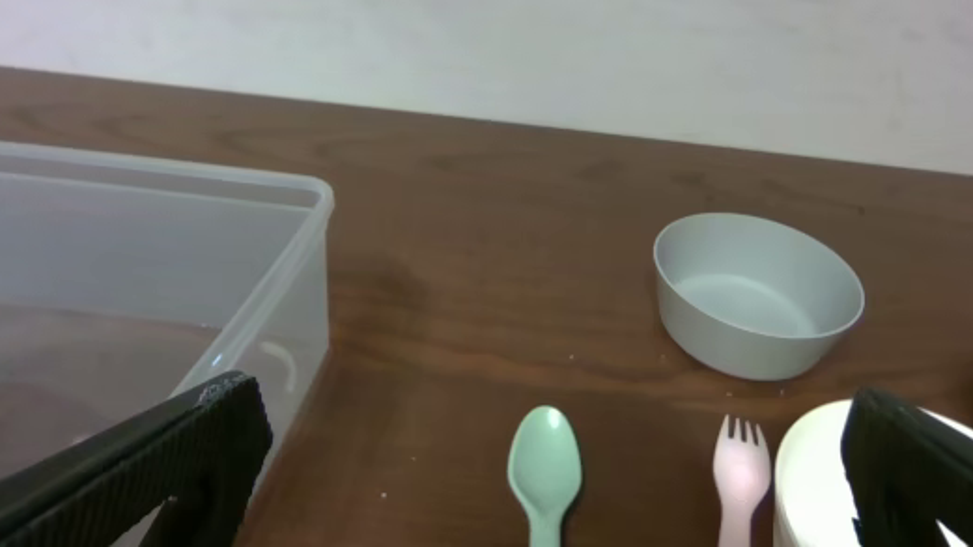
Rotating the image by a half turn, which half holds the container at pixel (142, 264), right or left? right
If the container at pixel (142, 264) were pushed directly away from the centre of the photo, which way would it move in the image, right or left? left
